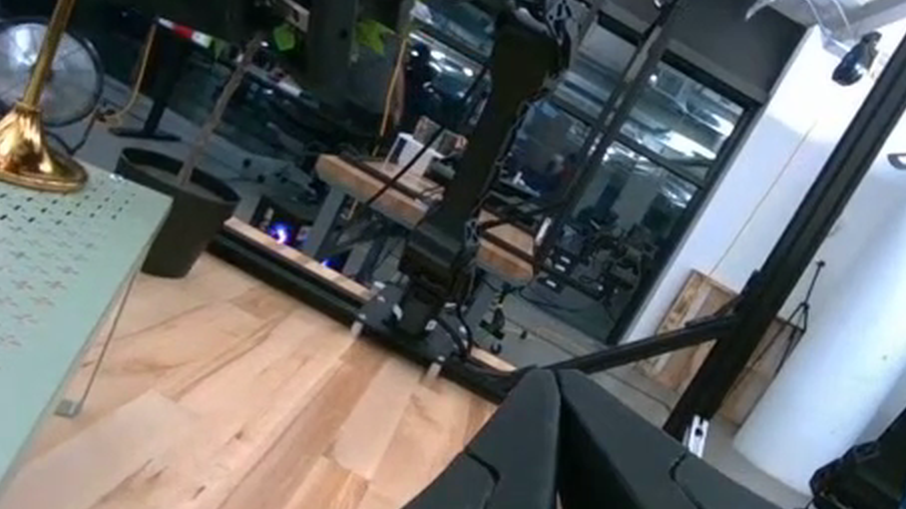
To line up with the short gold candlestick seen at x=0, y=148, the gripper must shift left.
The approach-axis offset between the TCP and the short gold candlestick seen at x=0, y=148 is 7.9 in.
